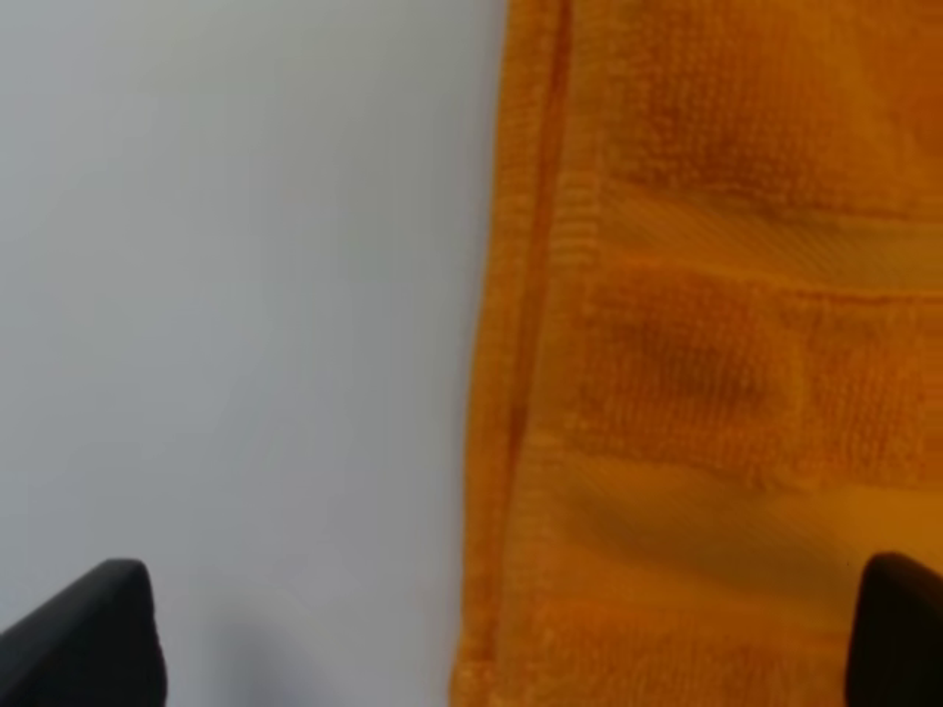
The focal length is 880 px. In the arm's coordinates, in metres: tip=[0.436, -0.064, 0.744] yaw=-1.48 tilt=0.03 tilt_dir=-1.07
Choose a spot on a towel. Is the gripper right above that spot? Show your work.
Towel: at (705, 408)
Going straight down, the gripper lands at: (493, 501)
Error right in the image ≈ 0.031 m
Error up in the image ≈ 0.017 m
Image right, in the arm's axes = (cos(yaw), sin(yaw)) = (cos(-1.48), sin(-1.48)) = (0.091, -0.996)
Image up, in the arm's axes = (-sin(yaw), cos(yaw)) = (0.996, 0.091)
Move = error right × image right + error up × image up = 0.031 × (0.091, -0.996) + 0.017 × (0.996, 0.091) = (0.020, -0.029) m
New position = tip + move = (0.436, -0.064) + (0.020, -0.029) = (0.456, -0.093) m
Length of the move = √(0.020² + (-0.029)²) = 0.035 m
Lined up (within 0.02 m)? 0.035 ≥ 0.02, so no
